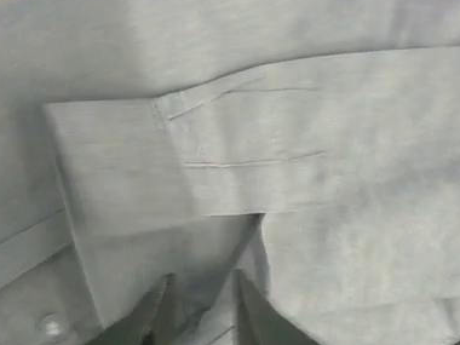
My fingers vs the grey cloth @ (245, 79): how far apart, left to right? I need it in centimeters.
2.0 right
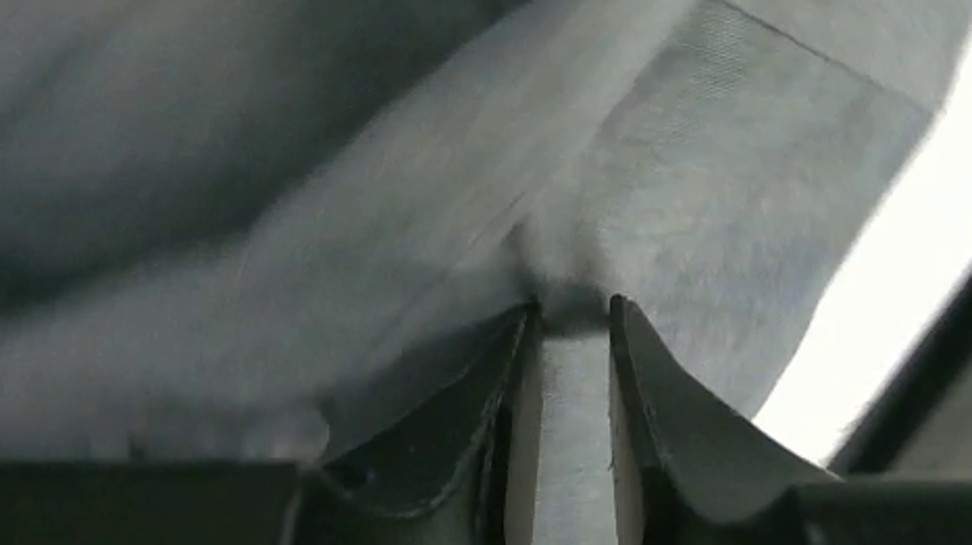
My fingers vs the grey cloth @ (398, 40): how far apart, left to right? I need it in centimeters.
2.6 left
